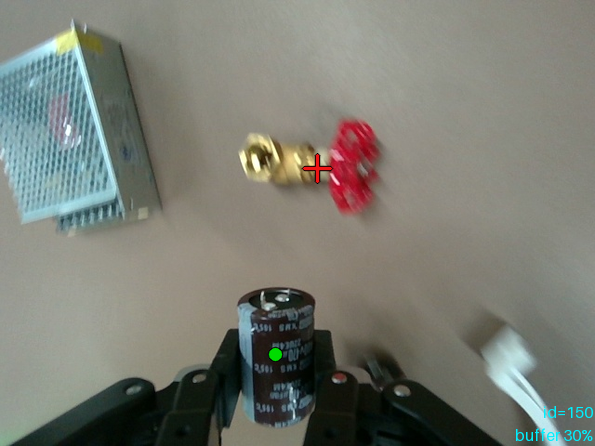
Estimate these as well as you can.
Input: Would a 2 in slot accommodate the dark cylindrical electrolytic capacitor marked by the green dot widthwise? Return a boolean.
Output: True
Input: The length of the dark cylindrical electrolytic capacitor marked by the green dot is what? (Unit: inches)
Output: About 2.0 in
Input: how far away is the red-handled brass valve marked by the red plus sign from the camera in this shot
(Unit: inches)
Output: About 8.2 in
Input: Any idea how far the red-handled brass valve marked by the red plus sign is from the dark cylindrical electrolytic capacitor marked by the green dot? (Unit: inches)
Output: About 4.5 in
